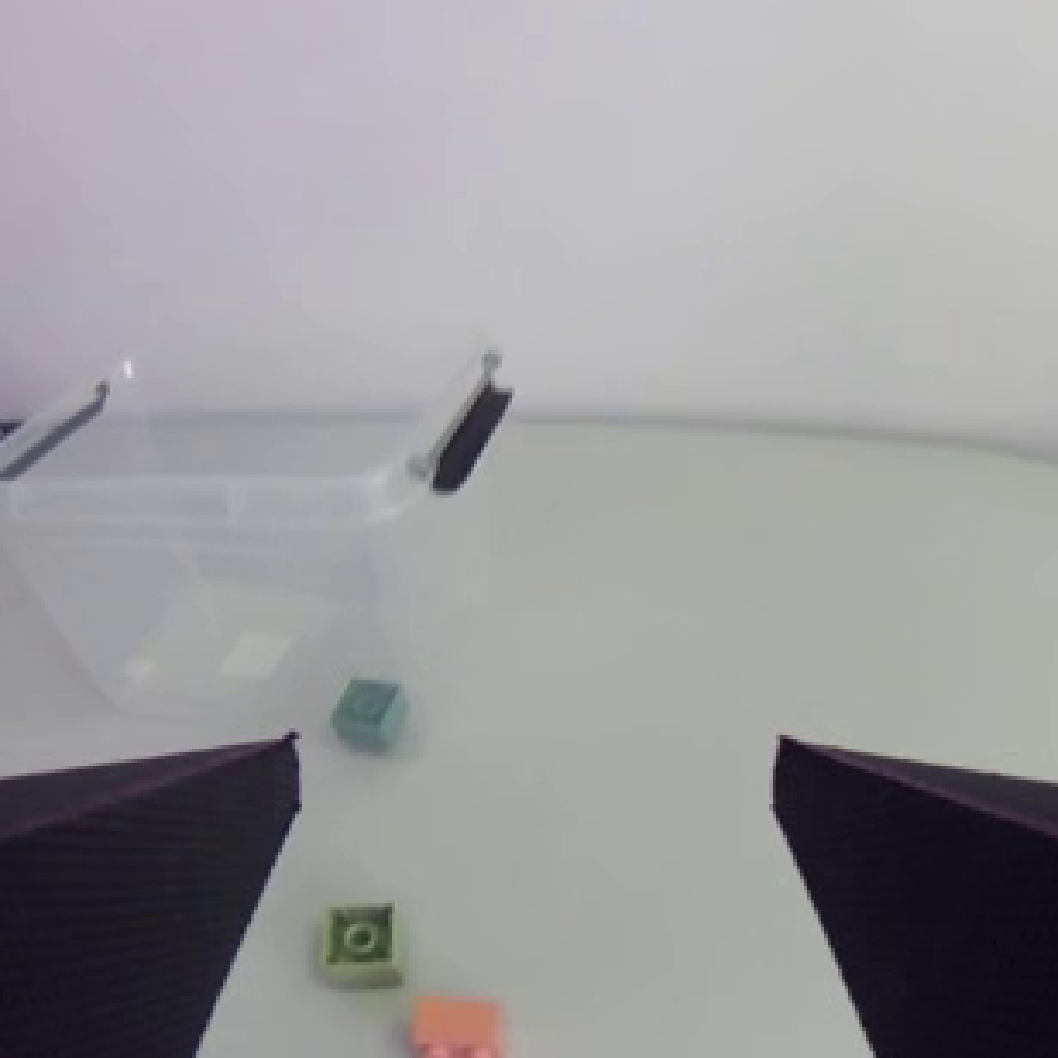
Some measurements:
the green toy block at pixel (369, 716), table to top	4 centimetres
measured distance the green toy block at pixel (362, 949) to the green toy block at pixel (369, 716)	14 centimetres
